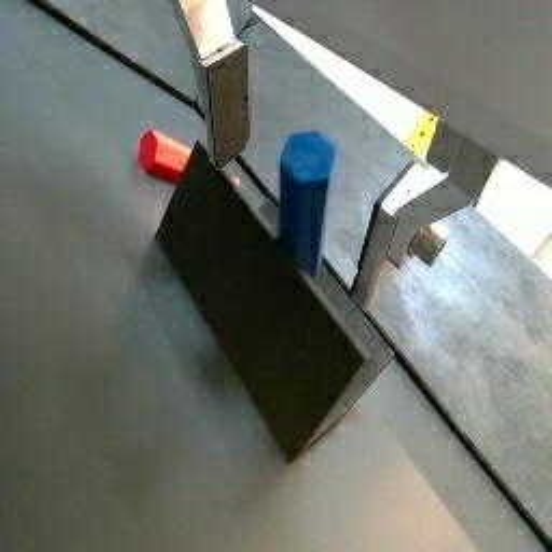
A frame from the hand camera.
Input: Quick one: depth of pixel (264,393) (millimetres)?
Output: approximately 153 mm
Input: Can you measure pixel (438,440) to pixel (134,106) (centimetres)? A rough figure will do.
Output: approximately 35 cm
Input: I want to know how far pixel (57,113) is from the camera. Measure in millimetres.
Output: approximately 212 mm
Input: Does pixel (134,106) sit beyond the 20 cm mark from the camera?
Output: yes
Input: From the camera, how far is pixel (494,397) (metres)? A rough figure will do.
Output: approximately 0.32 m
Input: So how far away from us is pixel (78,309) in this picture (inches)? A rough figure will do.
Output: approximately 5 in
